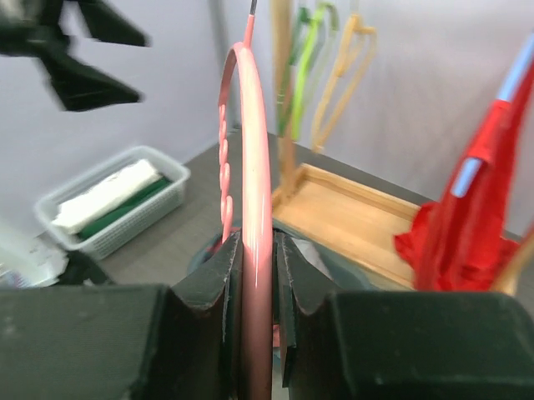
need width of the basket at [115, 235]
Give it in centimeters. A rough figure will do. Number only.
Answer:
35
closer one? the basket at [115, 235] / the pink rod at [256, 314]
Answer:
pink rod
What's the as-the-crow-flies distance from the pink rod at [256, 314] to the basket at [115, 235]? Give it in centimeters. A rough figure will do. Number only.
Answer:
78
